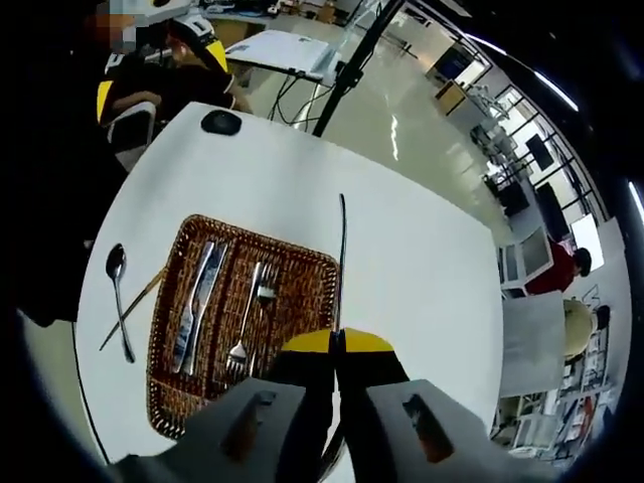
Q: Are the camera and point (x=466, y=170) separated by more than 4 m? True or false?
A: False
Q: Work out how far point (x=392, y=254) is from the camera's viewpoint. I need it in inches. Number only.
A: 17.9
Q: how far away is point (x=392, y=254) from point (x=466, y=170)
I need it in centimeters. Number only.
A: 347.8
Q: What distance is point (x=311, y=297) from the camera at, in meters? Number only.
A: 0.339
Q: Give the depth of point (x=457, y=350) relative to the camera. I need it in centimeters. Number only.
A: 42.5
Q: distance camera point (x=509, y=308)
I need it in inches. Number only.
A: 26.0
